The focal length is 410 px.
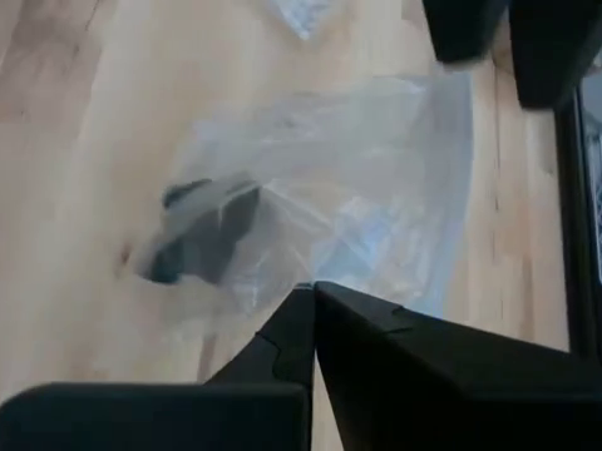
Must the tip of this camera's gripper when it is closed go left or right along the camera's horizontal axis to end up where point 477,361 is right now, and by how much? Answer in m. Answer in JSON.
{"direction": "right", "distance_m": 0.019}

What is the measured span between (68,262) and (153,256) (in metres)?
0.043

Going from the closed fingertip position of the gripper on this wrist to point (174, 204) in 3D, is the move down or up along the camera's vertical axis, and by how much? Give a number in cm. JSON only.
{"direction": "up", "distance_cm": 3.1}

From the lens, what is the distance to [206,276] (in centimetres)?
23.5

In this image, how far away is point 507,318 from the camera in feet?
1.205

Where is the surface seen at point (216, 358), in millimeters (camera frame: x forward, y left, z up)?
(229, 49, -76)

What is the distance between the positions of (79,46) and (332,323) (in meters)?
0.229

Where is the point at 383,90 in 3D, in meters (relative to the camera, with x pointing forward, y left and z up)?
(0.341, -0.067, 0.111)

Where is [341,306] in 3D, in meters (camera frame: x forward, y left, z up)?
(0.084, -0.008, -0.017)

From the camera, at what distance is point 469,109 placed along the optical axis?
39.5 centimetres

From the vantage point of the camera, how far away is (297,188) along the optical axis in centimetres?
27.8

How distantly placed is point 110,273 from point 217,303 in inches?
2.43

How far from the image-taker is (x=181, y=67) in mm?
252

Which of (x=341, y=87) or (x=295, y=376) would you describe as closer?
(x=295, y=376)

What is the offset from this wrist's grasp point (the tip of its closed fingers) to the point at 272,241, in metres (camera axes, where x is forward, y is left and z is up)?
(0.152, 0.022, 0.009)

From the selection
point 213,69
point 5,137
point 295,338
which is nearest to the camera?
point 295,338

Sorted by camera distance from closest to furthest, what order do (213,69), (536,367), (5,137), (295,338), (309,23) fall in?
(536,367)
(295,338)
(5,137)
(213,69)
(309,23)

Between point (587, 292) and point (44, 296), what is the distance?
0.461m

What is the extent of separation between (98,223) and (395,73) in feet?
0.886

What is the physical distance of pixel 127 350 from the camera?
20.6 cm

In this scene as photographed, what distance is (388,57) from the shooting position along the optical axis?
35.2 cm

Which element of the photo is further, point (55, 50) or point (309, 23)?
point (309, 23)

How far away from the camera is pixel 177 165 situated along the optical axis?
239 mm

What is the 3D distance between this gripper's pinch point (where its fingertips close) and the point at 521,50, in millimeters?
102

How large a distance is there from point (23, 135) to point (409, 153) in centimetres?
27.2

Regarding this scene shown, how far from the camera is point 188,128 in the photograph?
246 mm

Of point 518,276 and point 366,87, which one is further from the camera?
point 518,276
